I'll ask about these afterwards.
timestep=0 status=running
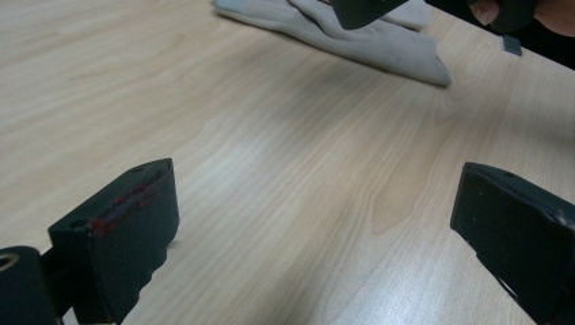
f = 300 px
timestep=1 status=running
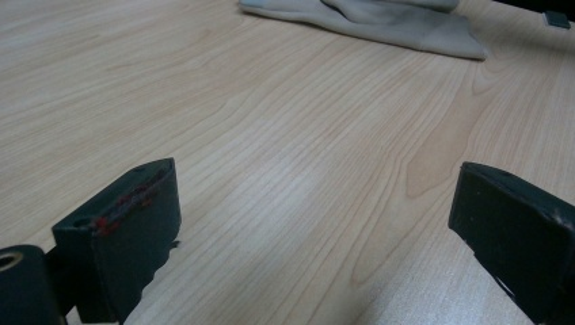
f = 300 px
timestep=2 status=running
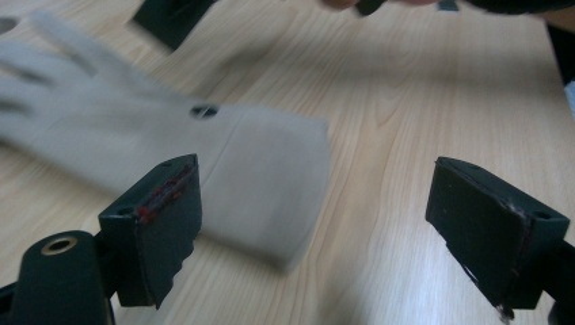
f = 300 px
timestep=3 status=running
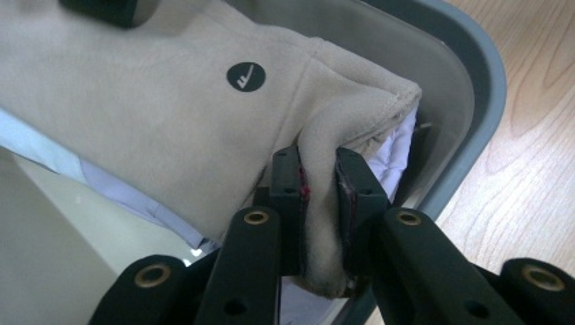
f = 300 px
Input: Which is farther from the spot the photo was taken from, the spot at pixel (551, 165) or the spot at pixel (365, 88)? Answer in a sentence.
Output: That would be the spot at pixel (551, 165).
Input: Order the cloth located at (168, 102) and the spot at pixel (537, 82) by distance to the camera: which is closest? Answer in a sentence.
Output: The cloth located at (168, 102) is in front.
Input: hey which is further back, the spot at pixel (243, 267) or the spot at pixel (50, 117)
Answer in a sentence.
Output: The farther one is the spot at pixel (50, 117).
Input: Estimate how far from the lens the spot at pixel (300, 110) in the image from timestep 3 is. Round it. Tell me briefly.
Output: Looks like 11 centimeters.
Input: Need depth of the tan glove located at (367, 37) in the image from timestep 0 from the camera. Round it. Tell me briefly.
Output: 29 centimeters.
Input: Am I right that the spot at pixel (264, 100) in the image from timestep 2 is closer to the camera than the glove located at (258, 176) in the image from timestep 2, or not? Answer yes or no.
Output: No.
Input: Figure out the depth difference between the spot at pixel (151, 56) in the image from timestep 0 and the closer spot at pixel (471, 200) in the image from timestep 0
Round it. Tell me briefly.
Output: 15 centimeters farther.
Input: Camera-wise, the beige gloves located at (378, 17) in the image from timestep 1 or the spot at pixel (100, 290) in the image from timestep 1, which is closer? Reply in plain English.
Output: Closer: the spot at pixel (100, 290) in the image from timestep 1
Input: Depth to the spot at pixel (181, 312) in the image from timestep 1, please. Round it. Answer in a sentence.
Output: I'd say 11 centimeters.
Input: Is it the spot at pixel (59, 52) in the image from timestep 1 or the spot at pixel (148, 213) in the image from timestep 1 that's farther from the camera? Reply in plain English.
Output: The spot at pixel (59, 52) in the image from timestep 1, I'd say.
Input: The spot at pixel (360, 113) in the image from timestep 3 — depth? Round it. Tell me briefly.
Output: Maybe 10 centimeters.
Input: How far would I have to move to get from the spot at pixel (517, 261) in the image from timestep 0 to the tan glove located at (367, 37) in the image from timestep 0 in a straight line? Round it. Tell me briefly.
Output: Looks like 27 centimeters.
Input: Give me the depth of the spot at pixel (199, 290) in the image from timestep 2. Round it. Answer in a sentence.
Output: The camera is 13 centimeters from the spot at pixel (199, 290) in the image from timestep 2.
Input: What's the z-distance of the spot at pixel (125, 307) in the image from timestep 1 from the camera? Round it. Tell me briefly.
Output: Estimated at 6 centimeters.
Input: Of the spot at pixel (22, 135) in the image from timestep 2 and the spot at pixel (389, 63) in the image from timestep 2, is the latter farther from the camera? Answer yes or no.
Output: Yes.
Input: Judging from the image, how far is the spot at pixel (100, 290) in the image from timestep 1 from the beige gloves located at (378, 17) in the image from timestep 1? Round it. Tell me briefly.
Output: Best guess: 32 centimeters.
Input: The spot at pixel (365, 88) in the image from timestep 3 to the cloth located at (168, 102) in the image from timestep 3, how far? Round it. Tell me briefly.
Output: Roughly 8 centimeters in a straight line.
